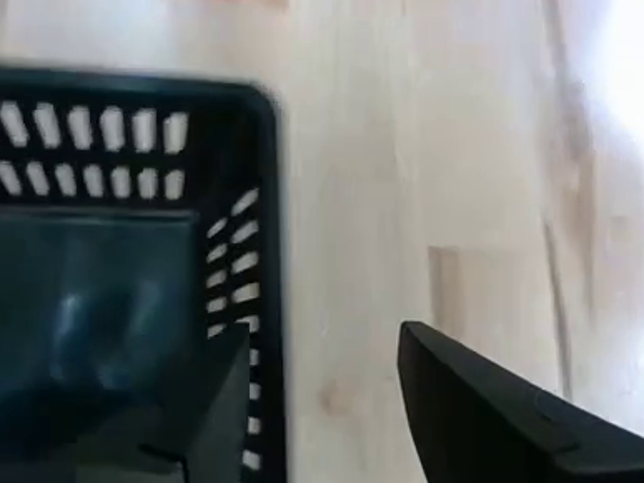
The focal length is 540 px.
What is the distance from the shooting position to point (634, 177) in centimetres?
20.2

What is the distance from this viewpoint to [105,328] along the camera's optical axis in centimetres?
14.5

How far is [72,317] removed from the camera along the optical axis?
0.470 ft

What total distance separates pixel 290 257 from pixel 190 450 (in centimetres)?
10.7

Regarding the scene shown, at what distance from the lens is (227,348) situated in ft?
0.295

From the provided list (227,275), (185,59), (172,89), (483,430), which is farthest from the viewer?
(185,59)

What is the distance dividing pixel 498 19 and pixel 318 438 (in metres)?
0.158

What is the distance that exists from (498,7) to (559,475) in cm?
18.6

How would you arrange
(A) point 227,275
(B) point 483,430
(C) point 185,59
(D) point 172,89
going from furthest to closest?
(C) point 185,59, (A) point 227,275, (D) point 172,89, (B) point 483,430

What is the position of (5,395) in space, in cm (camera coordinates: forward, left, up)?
(13.5, 8.3, -4.0)

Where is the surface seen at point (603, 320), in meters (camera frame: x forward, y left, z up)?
(0.187, -0.094, -0.027)

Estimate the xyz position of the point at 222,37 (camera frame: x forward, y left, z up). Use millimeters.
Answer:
(174, 32, 65)

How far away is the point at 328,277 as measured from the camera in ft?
0.543

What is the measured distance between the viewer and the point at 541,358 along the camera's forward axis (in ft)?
0.584

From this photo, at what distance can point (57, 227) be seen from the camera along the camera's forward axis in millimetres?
146

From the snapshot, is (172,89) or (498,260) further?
(498,260)

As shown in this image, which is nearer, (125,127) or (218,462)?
(218,462)

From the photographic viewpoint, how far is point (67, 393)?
139mm

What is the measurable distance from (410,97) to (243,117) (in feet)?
0.296

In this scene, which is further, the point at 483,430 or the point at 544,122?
the point at 544,122

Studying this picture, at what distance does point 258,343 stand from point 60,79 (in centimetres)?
6.4

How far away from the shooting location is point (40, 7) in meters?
0.161

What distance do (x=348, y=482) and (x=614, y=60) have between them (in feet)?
0.587
